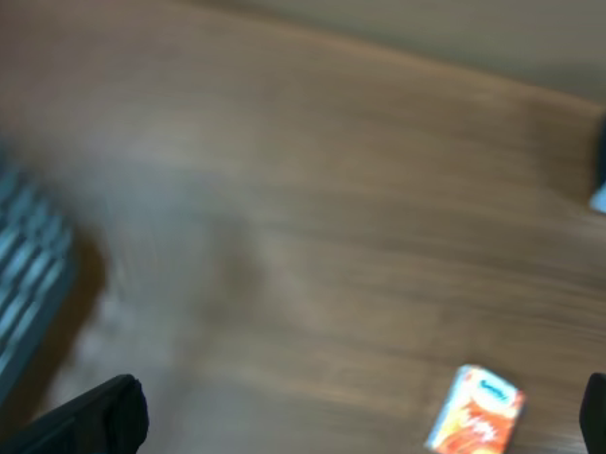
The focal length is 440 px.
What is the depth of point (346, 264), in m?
0.399
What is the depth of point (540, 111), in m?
0.489
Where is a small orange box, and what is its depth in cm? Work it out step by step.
Position in the image: (469, 437)
Endpoints: (443, 407), (510, 436)
Size in the image = sqrt((510 - 443)^2 + (436 - 407)^2) = 73 px
Real size: about 5.7 cm
Depth = focal length * real size / size in the image = 440 * 5.7 / 73 = 34.4 cm
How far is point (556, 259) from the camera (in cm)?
42.8
